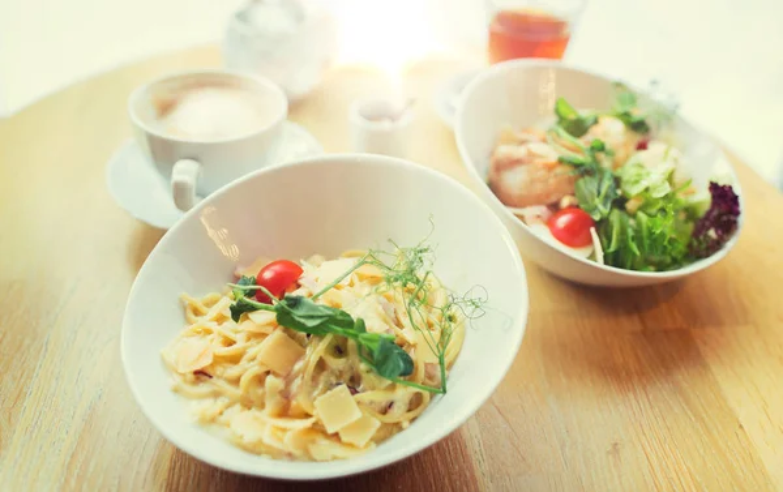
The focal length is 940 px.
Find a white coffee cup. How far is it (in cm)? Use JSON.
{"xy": [208, 128], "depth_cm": 60.8}
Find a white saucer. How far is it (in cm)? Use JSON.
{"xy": [155, 189], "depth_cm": 61.7}
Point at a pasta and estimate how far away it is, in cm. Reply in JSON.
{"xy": [311, 368], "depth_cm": 46.6}
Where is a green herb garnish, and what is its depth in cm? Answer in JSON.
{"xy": [350, 328], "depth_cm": 46.3}
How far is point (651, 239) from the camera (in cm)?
59.6
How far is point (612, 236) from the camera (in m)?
0.60
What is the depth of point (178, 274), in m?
0.51
